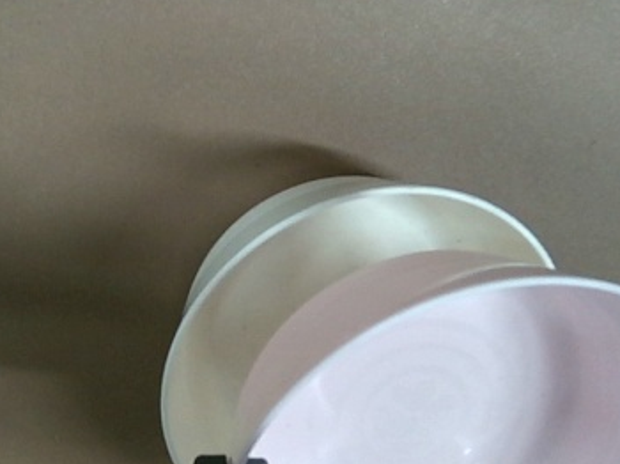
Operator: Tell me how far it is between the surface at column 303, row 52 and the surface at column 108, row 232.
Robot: The distance is about 7.6 cm.
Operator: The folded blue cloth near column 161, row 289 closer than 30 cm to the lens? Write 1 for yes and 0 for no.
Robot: I can't find the folded blue cloth in this picture.
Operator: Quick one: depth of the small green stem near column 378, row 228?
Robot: I can't spot any small green stem.
